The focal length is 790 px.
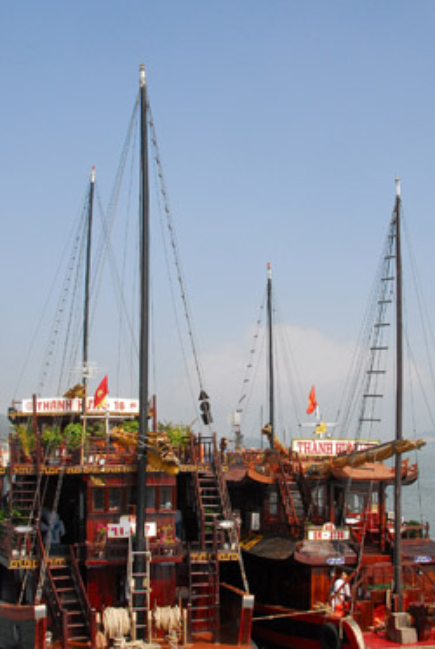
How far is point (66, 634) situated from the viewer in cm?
1860

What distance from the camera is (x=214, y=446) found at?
22614 millimetres

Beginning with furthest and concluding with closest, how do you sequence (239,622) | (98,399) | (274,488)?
(274,488) > (98,399) > (239,622)

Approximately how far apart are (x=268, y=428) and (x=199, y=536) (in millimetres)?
14094

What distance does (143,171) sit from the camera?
74.3ft

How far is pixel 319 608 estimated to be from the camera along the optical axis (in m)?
22.6

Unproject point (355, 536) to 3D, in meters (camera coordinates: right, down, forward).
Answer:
(4.42, 6.80, 24.74)

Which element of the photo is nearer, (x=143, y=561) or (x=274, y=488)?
(x=143, y=561)

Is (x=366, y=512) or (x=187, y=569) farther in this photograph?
(x=366, y=512)

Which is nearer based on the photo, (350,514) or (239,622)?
(239,622)

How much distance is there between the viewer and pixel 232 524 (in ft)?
68.9

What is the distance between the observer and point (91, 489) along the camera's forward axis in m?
20.9

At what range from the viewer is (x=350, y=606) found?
2193cm

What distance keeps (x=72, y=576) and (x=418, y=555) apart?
10.2 m

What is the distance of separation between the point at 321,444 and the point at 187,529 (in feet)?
18.5

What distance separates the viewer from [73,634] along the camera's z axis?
19.5 m

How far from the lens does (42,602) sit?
19.9m

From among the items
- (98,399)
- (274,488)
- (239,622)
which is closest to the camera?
(239,622)

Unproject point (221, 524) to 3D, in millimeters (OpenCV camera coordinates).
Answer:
(116, 5360, 20787)

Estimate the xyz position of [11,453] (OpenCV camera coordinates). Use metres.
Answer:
(-6.27, 3.95, 23.98)

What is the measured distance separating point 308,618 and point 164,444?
6707mm

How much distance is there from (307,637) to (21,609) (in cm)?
838

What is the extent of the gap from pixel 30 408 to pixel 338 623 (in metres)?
12.5
